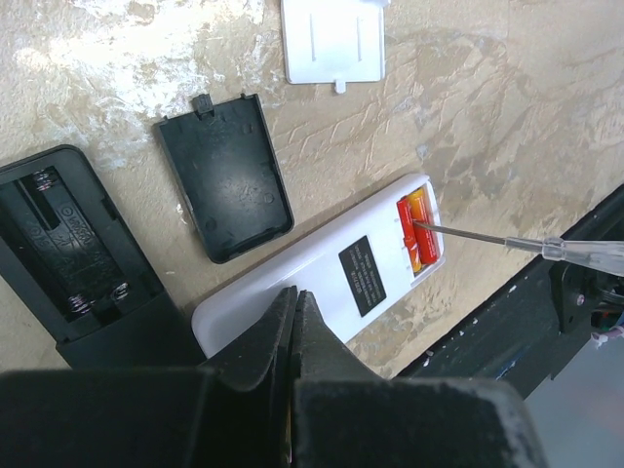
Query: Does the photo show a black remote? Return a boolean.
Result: true
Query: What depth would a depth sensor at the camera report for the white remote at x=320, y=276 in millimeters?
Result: 162 mm
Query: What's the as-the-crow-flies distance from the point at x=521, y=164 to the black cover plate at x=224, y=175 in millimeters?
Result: 201 mm
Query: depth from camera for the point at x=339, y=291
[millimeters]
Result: 169 mm
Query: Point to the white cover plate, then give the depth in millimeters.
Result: x=333, y=41, 158 mm
